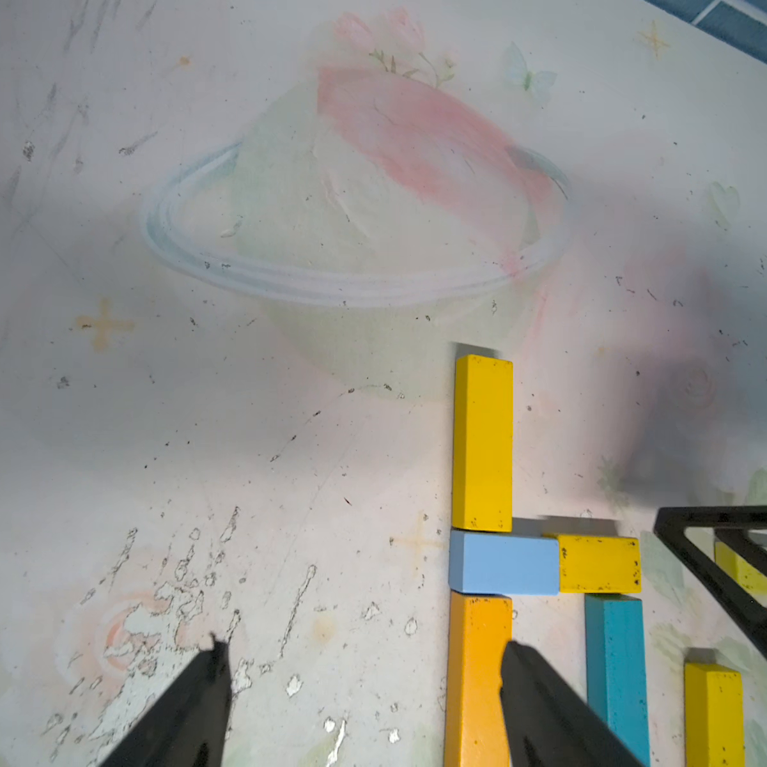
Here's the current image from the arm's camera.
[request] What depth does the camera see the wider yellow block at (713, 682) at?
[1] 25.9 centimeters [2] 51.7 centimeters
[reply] 1
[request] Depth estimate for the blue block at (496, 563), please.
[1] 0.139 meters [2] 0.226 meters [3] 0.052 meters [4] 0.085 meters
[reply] 2
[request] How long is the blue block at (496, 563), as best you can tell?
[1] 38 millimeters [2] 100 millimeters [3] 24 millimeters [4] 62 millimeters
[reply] 4
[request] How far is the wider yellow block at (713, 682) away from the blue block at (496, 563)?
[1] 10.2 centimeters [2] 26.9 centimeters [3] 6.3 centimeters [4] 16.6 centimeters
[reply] 4
